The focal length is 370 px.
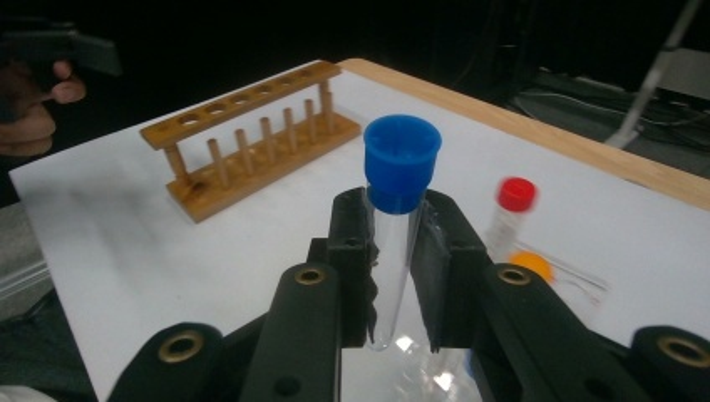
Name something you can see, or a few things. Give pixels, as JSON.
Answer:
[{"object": "wooden rack", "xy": [252, 139]}]

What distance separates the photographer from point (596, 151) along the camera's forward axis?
0.478 metres

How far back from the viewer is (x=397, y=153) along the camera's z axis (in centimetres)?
6.4

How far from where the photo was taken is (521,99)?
6.178ft

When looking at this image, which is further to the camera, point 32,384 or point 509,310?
point 32,384

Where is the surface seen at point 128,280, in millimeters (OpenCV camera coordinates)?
(-202, 71, 322)

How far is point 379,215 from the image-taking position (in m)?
0.076

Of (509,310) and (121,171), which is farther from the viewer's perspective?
(121,171)

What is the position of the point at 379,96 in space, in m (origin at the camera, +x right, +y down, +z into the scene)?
(0.039, -0.166, 0.579)

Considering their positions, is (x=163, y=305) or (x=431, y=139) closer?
(x=431, y=139)

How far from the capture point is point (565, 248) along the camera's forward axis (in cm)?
33.1

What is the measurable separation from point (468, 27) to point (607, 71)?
38.83 inches

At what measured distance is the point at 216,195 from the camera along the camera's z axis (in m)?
0.385

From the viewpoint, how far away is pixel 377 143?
6.5cm

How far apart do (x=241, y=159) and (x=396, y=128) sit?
390mm

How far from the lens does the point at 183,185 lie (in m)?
0.392

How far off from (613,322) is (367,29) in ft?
5.241

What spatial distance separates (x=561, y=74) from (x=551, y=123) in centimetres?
52.5
